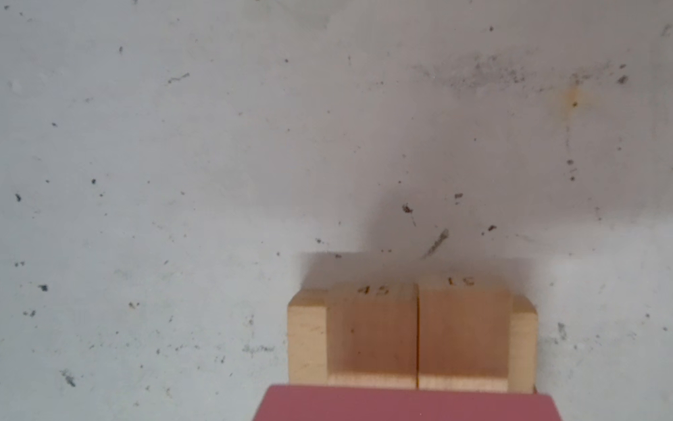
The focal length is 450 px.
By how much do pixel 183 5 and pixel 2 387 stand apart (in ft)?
0.453

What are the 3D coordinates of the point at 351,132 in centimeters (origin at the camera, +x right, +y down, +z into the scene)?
(0.6, -2.3, 14.4)

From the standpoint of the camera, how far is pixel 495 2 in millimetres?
131

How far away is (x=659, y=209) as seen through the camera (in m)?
0.129

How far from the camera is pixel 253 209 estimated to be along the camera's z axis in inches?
6.04

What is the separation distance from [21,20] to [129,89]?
38mm

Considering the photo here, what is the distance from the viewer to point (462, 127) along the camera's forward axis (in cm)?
13.8

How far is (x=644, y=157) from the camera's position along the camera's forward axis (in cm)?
12.8

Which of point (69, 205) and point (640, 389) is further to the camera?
point (69, 205)

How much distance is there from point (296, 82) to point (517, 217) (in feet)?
0.264

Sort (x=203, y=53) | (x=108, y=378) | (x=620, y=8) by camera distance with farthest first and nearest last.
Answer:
(x=108, y=378), (x=203, y=53), (x=620, y=8)

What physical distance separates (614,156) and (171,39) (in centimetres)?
14.2

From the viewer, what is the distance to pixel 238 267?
0.515ft

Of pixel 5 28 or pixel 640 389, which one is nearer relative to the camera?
pixel 640 389

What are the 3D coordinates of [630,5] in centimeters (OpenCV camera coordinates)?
(8.8, -5.7, 12.4)

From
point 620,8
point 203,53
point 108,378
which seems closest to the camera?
point 620,8

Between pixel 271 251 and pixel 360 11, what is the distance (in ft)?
0.251

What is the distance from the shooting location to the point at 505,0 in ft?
0.429

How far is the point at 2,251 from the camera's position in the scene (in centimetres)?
17.1

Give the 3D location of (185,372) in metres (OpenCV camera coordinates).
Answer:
(-0.050, 0.052, 0.165)

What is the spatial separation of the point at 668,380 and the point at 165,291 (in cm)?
17.0

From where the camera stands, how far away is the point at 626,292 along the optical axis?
13.4 cm
